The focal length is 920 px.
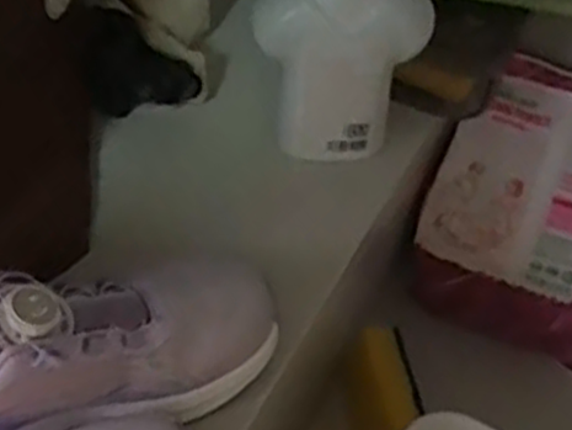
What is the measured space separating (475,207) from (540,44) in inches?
4.84

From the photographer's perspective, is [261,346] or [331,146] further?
[331,146]

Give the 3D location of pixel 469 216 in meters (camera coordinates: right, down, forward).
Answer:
(0.135, 0.002, 0.697)

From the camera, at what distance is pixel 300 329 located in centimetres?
53.8

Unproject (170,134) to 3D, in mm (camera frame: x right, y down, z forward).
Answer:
(-79, -54, 625)

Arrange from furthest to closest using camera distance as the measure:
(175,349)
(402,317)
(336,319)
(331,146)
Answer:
1. (402,317)
2. (336,319)
3. (331,146)
4. (175,349)

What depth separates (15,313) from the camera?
1.362 feet

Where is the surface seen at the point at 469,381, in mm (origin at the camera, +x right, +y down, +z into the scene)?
(156, 142, 787)

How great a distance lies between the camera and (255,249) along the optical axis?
1.856 feet

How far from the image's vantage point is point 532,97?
2.231ft

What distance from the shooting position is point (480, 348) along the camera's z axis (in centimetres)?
77.9

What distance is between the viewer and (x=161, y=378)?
1.546 feet

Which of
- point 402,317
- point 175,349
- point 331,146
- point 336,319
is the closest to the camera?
point 175,349

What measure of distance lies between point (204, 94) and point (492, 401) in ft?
1.21

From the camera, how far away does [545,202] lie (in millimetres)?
682

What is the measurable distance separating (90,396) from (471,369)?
0.42 metres

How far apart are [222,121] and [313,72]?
112 mm

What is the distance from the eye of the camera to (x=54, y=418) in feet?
1.50

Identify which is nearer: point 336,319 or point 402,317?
point 336,319

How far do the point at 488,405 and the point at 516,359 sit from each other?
0.161ft

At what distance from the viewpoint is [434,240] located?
2.283 ft

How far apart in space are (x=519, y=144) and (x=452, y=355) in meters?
0.19

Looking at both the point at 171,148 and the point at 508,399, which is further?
the point at 508,399
